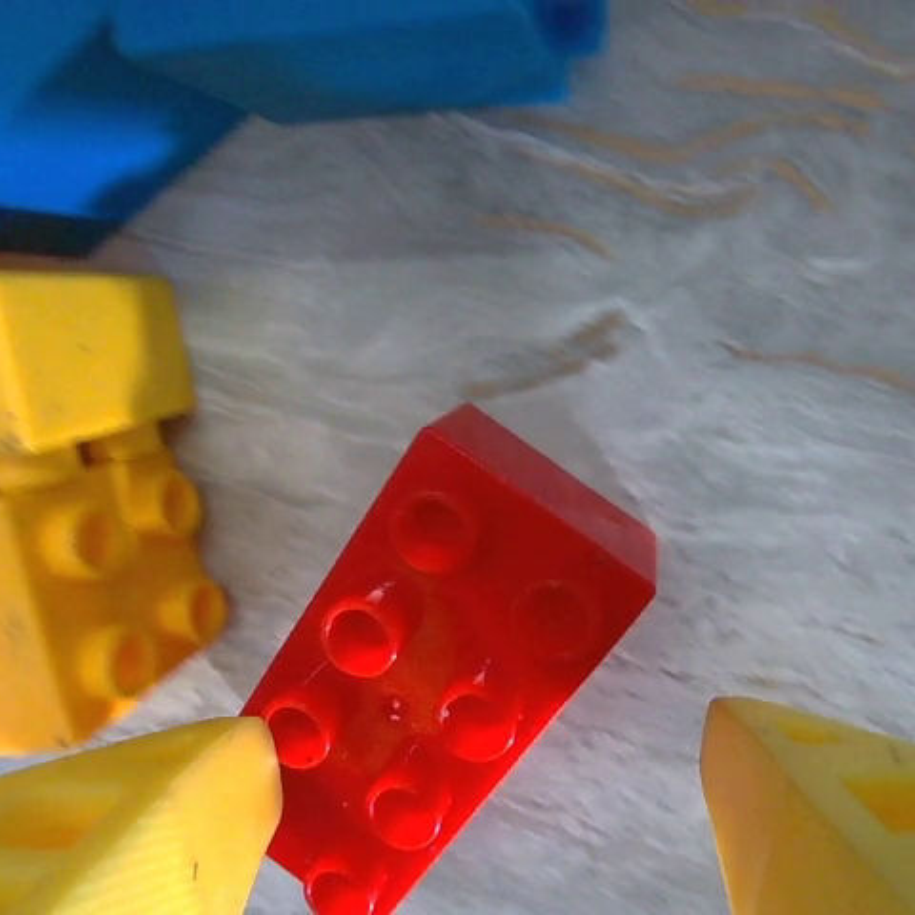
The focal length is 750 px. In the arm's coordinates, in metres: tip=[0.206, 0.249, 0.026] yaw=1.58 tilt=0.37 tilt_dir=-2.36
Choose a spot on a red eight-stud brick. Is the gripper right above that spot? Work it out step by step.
Red eight-stud brick: at (454, 658)
Where the gripper would land: (483, 740)
Offset right in the image: about -0.002 m
Offset up in the image: about 0.012 m
Image right, in the arm's axes = (cos(yaw), sin(yaw)) = (cos(1.58), sin(1.58)) = (-0.009, 1.000)
Image up, in the arm's axes = (-sin(yaw), cos(yaw)) = (-1.000, -0.009)
Move = offset right * image right + offset up * image up = -0.002 * (-0.009, 1.000) + 0.012 * (-1.000, -0.009) = (-0.012, -0.002) m
Target = tip + move = (0.206, 0.249) + (-0.012, -0.002) = (0.194, 0.247) m
Distance to move = sqrt((-0.012)^2 + (-0.002)^2) = 0.012 m
Lined up (within 0.02 m)? 0.012 < 0.02, so yes
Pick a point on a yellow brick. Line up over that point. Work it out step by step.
Yellow brick: at (90, 612)
Where the gripper would land: (483, 740)
Offset right in the image: about -0.048 m
Offset up in the image: about 0.016 m
Image right, in the arm's axes = (cos(yaw), sin(yaw)) = (cos(1.58), sin(1.58)) = (-0.009, 1.000)
Image up, in the arm's axes = (-sin(yaw), cos(yaw)) = (-1.000, -0.009)
Move = offset right * image right + offset up * image up = -0.048 * (-0.009, 1.000) + 0.016 * (-1.000, -0.009) = (-0.016, -0.048) m
Target = tip + move = (0.206, 0.249) + (-0.016, -0.048) = (0.190, 0.201) m
Distance to move = sqrt((-0.016)^2 + (-0.048)^2) = 0.051 m
Lined up already (within 0.02 m)? 0.051 >= 0.02, so no
